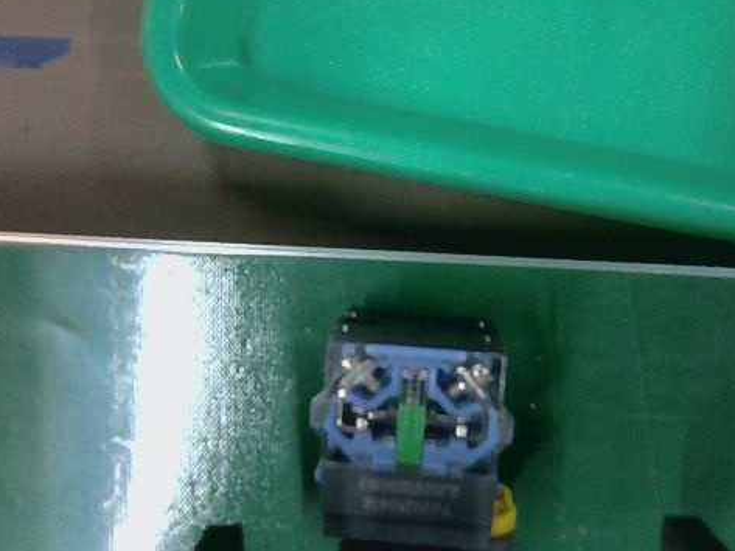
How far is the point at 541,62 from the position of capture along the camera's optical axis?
0.214 m

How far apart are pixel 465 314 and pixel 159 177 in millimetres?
121

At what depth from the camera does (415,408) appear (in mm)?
145

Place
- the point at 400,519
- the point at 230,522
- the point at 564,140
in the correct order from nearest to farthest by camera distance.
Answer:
1. the point at 400,519
2. the point at 230,522
3. the point at 564,140

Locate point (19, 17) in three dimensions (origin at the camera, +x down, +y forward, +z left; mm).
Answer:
(-81, 231, 109)

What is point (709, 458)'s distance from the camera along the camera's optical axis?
0.154m

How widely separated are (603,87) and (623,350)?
0.311 feet

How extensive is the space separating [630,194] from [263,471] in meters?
0.119

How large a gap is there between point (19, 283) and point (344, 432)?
81 millimetres

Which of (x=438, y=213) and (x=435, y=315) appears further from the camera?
(x=438, y=213)

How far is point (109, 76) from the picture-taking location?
230 millimetres

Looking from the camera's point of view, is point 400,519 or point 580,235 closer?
point 400,519

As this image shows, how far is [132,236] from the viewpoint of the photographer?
0.769ft

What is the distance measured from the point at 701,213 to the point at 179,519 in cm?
15.4

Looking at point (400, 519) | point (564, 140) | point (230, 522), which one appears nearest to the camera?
point (400, 519)

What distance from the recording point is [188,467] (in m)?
0.166

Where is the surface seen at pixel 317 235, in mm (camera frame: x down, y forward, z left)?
(-13, 228, 16)

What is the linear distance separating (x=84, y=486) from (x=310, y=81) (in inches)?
5.06

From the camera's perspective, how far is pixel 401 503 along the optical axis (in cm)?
14.5

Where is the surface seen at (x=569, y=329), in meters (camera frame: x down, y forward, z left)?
(0.012, 0.154, -0.044)

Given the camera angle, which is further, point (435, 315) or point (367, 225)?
point (367, 225)

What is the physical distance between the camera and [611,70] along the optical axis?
0.213 meters

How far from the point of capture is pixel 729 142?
0.211m
